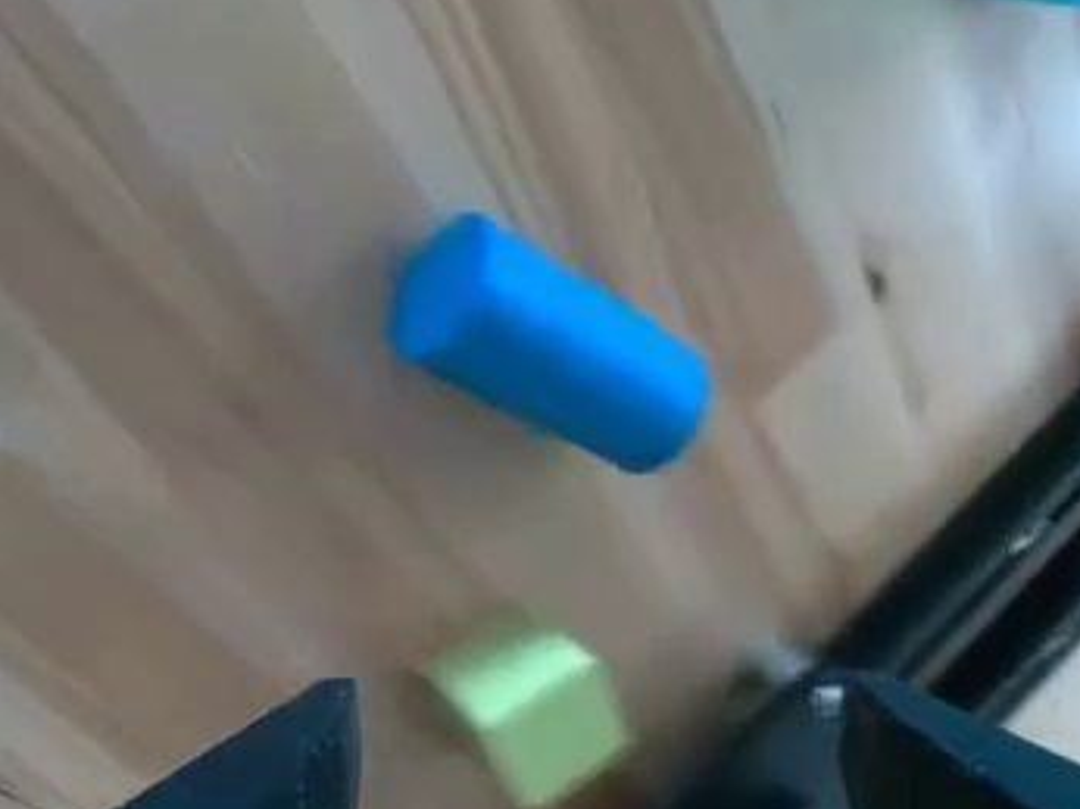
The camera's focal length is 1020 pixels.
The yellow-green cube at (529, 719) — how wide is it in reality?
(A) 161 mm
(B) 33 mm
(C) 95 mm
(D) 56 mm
(B) 33 mm
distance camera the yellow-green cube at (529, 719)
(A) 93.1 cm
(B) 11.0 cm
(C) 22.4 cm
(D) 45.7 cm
(C) 22.4 cm
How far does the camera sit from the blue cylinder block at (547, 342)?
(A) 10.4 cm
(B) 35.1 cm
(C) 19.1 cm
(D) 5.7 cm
(C) 19.1 cm
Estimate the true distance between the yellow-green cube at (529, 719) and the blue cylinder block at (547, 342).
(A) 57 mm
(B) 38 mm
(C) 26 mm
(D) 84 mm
(D) 84 mm
